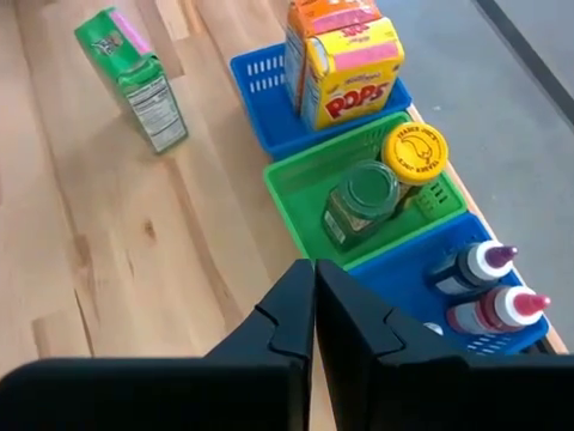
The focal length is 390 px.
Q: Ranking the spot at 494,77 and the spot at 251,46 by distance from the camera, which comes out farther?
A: Farther: the spot at 494,77
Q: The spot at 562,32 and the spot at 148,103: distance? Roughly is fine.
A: Approximately 1846 millimetres.
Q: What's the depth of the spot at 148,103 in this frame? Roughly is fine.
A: About 338 millimetres from the camera.
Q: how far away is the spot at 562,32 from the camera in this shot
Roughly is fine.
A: It's roughly 1556 millimetres from the lens.
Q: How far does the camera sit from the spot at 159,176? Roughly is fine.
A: About 407 millimetres from the camera.
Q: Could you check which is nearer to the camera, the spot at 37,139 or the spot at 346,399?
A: That's the spot at 346,399.
